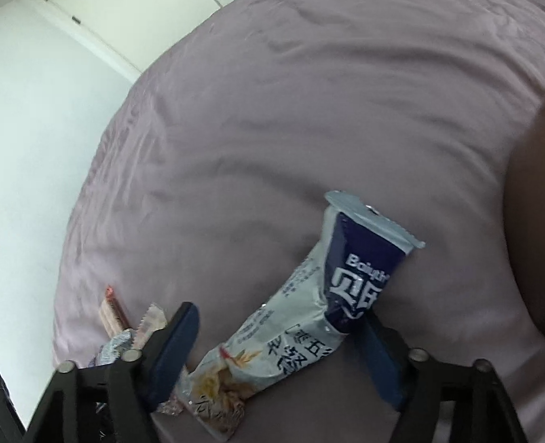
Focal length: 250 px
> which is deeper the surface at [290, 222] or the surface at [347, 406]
surface at [290, 222]
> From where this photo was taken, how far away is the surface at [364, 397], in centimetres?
7.8
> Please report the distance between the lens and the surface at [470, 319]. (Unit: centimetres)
7.1
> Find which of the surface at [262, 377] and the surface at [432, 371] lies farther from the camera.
surface at [262, 377]
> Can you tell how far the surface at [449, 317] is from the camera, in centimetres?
7.6
